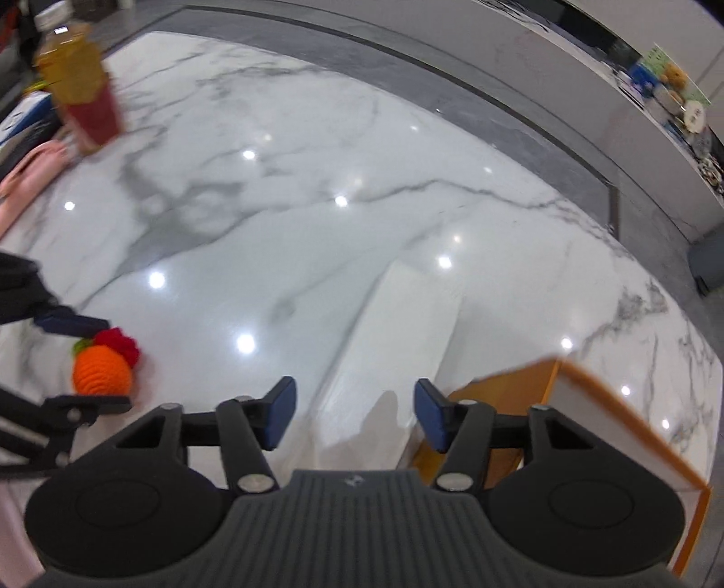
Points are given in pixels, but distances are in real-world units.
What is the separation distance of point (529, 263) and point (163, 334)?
0.315 metres

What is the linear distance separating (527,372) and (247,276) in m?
0.197

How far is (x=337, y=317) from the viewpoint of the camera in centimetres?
24.2

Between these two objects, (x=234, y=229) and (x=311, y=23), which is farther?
(x=311, y=23)

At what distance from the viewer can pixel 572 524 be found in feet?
0.132

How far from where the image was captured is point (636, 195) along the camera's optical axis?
3.442 ft

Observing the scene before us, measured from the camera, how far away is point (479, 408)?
0.299 feet

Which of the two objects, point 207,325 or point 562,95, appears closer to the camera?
point 207,325

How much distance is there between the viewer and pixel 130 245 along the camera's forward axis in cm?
23.9

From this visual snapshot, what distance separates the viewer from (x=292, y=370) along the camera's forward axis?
22.6cm

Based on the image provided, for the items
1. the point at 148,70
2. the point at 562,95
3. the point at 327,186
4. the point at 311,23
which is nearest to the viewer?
the point at 327,186

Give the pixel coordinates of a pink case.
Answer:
(32, 177)

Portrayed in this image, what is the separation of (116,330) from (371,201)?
222mm

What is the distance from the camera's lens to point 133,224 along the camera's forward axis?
246 millimetres

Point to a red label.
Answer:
(95, 121)

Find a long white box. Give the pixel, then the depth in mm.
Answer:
[398,334], 211 mm

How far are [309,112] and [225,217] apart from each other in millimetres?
155

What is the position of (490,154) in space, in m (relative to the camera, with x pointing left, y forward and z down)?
(-0.151, 0.332, -0.170)

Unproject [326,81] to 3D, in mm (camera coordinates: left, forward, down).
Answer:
(34, 341, -269)

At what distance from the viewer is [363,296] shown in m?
0.250
